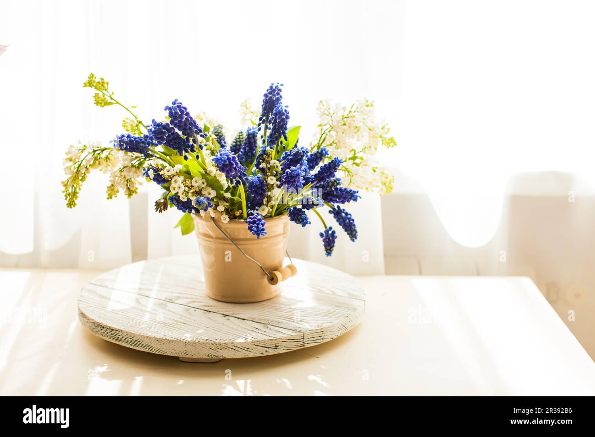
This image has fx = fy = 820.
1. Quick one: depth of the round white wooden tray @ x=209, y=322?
Approx. 0.832 m.
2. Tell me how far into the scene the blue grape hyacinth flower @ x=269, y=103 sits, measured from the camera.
Approx. 0.840 m.
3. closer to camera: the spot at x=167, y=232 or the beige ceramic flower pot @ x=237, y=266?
The beige ceramic flower pot @ x=237, y=266.
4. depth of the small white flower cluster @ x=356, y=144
Approx. 0.922 m.
